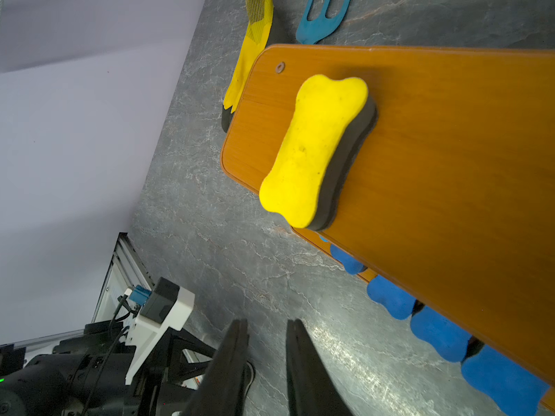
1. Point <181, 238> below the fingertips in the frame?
No.
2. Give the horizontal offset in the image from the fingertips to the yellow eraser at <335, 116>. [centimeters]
Right: 3.2 cm.
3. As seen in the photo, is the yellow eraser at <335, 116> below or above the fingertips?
Above.
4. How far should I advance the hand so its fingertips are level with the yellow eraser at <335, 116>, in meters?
0.052 m.
